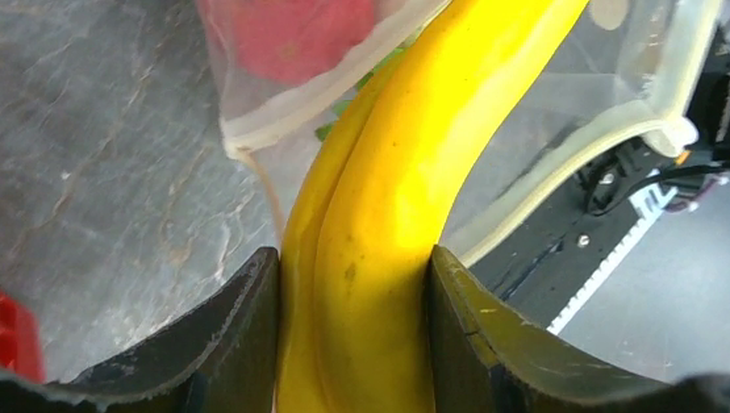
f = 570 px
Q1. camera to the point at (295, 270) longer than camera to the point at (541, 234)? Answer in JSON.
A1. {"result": false}

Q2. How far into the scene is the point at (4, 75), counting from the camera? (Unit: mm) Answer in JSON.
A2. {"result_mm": 287}

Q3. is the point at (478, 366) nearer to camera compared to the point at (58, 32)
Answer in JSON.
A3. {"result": true}

